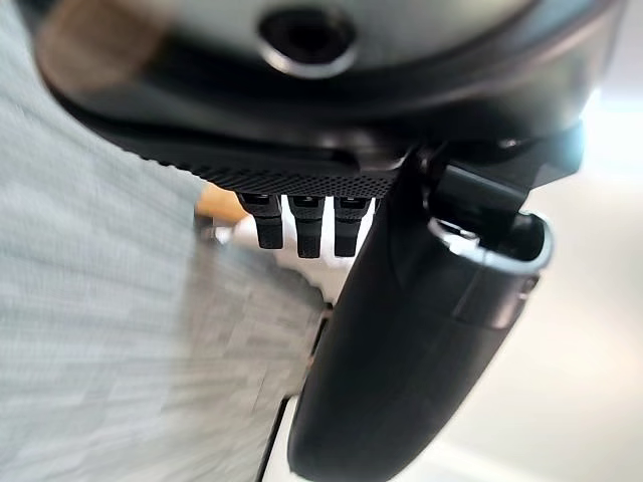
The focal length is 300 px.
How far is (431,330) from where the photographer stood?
6.1 cm

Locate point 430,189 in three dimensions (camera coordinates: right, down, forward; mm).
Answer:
(19, -12, 60)

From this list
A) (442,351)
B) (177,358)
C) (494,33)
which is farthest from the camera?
(177,358)

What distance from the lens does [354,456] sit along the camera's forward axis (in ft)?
0.251

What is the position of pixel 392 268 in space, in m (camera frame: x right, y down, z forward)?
(0.011, 0.003, 0.061)

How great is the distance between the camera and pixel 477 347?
62 mm

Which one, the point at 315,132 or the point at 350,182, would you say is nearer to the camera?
the point at 315,132

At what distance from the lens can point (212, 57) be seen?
0.150 ft

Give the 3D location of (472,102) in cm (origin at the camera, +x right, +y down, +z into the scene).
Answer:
(2.2, -2.4, 5.0)

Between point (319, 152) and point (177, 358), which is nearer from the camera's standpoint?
point (319, 152)

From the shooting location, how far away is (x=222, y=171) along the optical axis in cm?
7.6

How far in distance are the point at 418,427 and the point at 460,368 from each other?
0.020 meters

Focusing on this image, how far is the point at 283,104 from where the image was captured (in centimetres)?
5.1

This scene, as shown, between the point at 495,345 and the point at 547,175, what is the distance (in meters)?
0.036

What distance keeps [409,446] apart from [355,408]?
1.8cm

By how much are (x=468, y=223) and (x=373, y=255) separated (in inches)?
0.80

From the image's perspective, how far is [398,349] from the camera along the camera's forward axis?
0.208 feet

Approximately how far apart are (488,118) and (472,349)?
4.4 centimetres

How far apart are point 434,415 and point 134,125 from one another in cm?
8.5

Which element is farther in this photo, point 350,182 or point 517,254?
point 350,182

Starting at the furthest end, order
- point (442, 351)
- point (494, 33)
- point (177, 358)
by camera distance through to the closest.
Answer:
point (177, 358)
point (442, 351)
point (494, 33)

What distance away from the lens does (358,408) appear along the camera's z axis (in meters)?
0.071

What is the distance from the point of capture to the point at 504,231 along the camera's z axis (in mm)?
62
